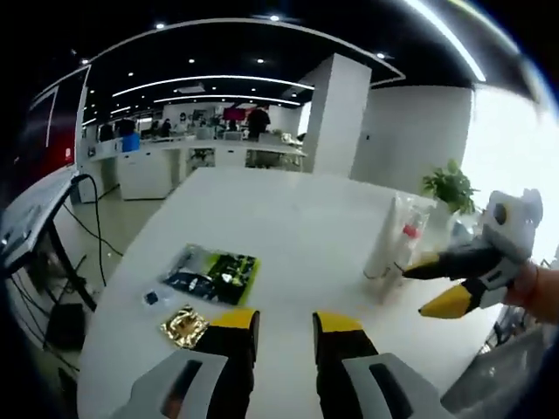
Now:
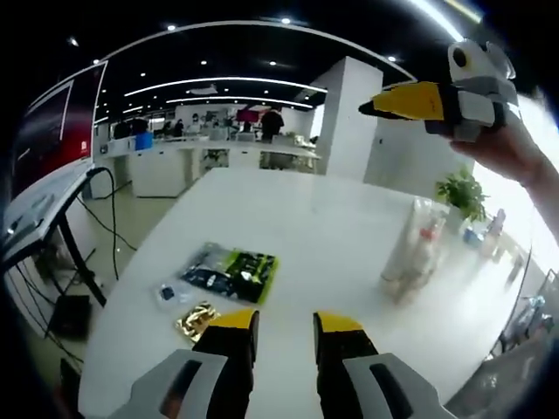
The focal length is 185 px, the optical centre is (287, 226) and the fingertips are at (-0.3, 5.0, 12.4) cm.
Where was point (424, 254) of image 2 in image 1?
[407, 251]
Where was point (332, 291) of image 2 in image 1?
[313, 291]
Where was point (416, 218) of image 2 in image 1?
[397, 215]
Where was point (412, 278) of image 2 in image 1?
[396, 275]
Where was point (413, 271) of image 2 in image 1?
[397, 268]
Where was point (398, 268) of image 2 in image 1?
[381, 265]
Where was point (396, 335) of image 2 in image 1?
[381, 331]
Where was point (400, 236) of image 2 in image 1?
[381, 234]
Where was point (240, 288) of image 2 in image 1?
[220, 291]
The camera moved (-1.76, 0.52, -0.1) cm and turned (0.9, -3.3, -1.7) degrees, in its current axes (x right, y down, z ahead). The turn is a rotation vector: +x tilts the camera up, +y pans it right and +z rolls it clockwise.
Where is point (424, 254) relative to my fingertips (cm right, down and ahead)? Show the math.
Match in image 1: (407, 251)
Lens distortion: too large to triangulate
Depth ~ 23.8 cm
Right of the camera ~ 22.2 cm
Down from the camera ~ 4.6 cm
Offset = (right, down, depth) - fingertips = (22.2, 4.6, 23.8) - (-0.3, 5.0, 12.4) = (22.5, -0.4, 11.4) cm
Between the fingers? no
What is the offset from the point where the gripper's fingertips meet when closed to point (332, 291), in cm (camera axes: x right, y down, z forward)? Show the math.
Match in image 1: (313, 291)
Lens distortion: too large to triangulate
Depth ~ 29.5 cm
Right of the camera ~ 7.7 cm
Down from the camera ~ 11.2 cm
Offset = (right, down, depth) - fingertips = (7.7, 11.2, 29.5) - (-0.3, 5.0, 12.4) = (8.0, 6.2, 17.1) cm
Between the fingers? no
